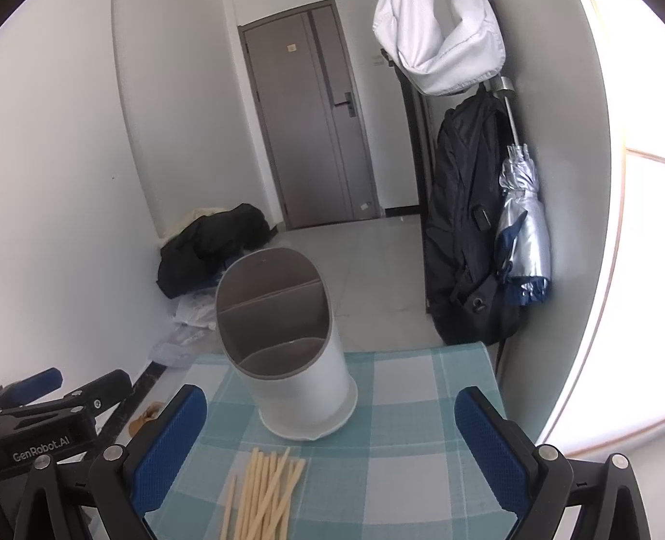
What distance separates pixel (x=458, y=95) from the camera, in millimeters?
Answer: 659 millimeters
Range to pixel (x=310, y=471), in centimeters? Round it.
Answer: 24 centimeters
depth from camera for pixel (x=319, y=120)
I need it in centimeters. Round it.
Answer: 222 centimeters
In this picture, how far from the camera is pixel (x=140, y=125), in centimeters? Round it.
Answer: 109 centimeters
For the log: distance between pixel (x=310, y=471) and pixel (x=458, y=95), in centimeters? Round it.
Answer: 87 centimeters
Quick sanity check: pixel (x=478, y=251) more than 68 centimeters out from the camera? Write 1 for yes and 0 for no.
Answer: 0
